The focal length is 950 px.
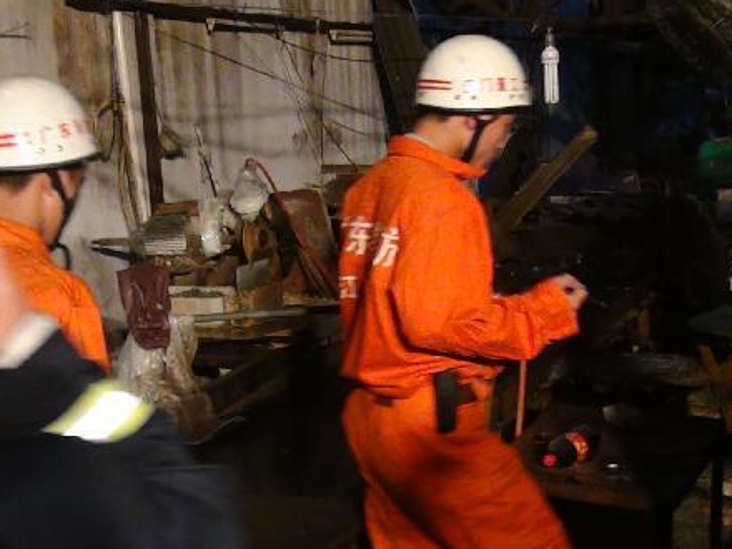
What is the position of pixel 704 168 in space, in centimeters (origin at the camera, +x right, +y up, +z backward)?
(177, 56, -524)

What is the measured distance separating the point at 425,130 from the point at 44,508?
101 inches

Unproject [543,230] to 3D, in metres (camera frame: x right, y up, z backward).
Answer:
(1.46, 0.36, -8.11)

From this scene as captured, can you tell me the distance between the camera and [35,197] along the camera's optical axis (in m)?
2.71

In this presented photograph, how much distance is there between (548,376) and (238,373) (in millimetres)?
1812

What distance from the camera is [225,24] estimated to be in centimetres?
998

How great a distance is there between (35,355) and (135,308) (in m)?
4.13

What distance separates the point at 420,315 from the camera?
2958mm

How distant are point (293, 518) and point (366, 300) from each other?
860 mm

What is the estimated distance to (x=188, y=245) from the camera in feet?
24.8

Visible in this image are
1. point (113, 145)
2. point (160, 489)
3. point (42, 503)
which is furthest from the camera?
point (113, 145)

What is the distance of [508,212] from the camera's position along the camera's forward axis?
22.8ft

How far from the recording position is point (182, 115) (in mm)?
9337

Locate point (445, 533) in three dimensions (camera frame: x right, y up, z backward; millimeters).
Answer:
(256, -854, -3178)

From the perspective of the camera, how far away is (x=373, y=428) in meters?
3.22

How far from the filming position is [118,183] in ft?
28.1

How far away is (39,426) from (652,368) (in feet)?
16.0

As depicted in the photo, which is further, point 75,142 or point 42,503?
point 75,142

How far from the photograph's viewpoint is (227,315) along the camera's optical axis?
252 inches

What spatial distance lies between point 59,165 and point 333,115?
31.0 ft

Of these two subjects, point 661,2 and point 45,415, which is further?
point 661,2

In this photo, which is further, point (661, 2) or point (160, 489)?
point (661, 2)

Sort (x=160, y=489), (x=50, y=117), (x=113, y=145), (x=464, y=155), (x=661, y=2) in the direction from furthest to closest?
(x=113, y=145), (x=661, y=2), (x=464, y=155), (x=50, y=117), (x=160, y=489)
